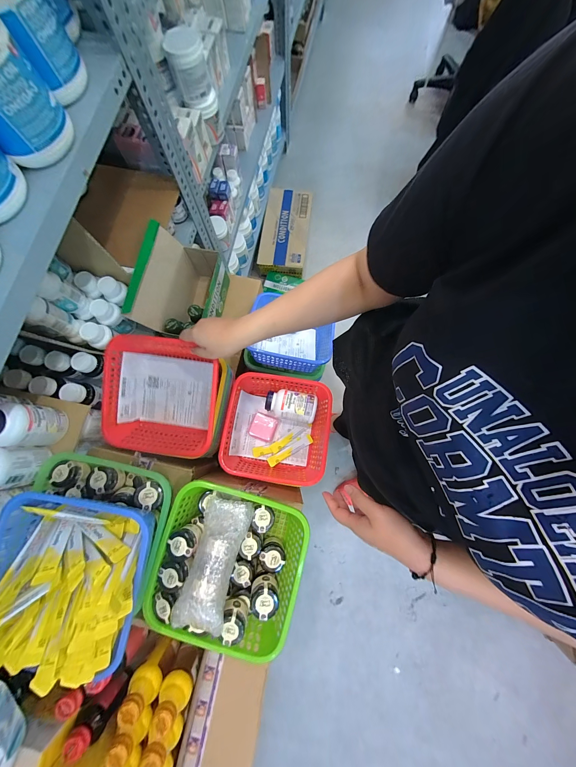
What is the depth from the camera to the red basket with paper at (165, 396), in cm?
54.2
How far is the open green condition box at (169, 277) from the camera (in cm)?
64.7
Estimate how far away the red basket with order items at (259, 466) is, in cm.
59.4
